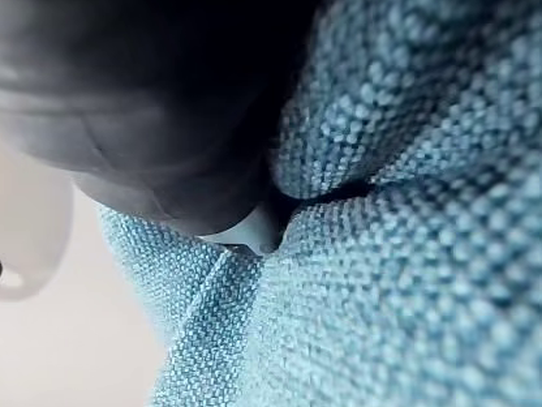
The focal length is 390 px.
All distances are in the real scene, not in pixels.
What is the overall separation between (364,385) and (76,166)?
0.188 feet

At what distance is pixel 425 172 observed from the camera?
0.206 ft

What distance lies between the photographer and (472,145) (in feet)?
0.186

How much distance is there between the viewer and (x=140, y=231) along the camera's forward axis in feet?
0.353

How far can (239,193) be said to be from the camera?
70 millimetres

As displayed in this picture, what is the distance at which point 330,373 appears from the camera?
0.067 meters

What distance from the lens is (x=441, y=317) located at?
0.053 metres

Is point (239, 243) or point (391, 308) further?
point (239, 243)

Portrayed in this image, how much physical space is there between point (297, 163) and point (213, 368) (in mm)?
61

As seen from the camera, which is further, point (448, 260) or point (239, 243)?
point (239, 243)

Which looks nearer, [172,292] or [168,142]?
[168,142]

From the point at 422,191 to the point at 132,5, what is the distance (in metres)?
0.047

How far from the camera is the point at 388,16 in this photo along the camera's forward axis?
0.050 metres

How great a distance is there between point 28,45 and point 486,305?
0.064 metres

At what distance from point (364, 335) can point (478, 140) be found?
3.4 cm

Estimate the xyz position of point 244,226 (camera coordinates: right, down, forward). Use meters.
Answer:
(-0.005, 0.005, 0.078)

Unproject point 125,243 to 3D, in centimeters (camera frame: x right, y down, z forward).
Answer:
(-4.0, 1.1, 10.9)

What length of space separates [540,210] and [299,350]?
0.048m

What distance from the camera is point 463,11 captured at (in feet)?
0.153

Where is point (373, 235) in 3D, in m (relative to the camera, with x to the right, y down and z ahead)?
(0.017, 0.005, 0.064)

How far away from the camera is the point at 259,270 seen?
3.64 inches
